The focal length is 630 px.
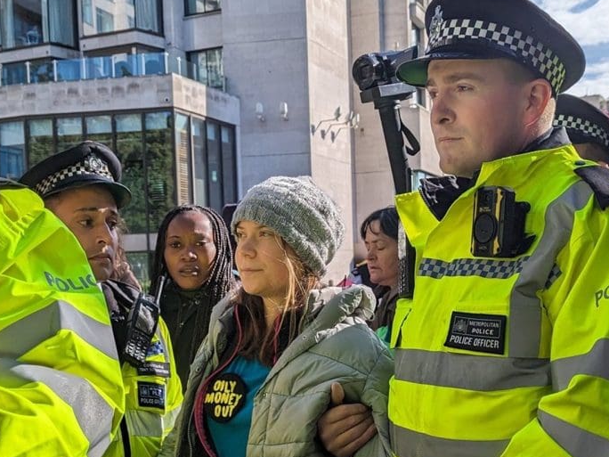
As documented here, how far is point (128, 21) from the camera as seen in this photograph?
1954 cm

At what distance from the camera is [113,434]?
1473 mm

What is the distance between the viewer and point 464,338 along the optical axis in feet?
5.13

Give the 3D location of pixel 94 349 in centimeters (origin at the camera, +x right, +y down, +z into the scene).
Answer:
(-47, 27, 138)

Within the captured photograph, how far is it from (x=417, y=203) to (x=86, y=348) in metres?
1.10

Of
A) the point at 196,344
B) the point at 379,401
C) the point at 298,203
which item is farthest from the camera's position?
the point at 196,344

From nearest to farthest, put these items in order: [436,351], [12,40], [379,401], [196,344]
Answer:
[436,351], [379,401], [196,344], [12,40]

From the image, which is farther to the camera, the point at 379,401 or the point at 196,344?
the point at 196,344

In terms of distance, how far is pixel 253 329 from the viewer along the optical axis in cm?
242

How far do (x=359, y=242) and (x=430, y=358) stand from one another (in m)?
21.3

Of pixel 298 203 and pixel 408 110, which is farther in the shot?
pixel 408 110

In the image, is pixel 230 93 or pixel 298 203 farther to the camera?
pixel 230 93

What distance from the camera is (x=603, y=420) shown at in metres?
1.27

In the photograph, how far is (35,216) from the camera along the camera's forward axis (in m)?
1.50

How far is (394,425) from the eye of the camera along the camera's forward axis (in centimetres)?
180

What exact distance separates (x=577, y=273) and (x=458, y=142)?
55 centimetres

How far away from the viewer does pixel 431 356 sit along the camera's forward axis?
165 centimetres

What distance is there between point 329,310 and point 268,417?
42cm

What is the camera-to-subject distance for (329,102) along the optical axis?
21243 millimetres

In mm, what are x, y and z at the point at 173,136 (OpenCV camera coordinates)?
(-3655, -2551, 17363)

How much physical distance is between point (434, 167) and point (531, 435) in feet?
79.5

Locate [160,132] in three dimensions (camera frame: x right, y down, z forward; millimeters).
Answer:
(-4012, -2682, 17405)

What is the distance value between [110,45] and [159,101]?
4.09 m
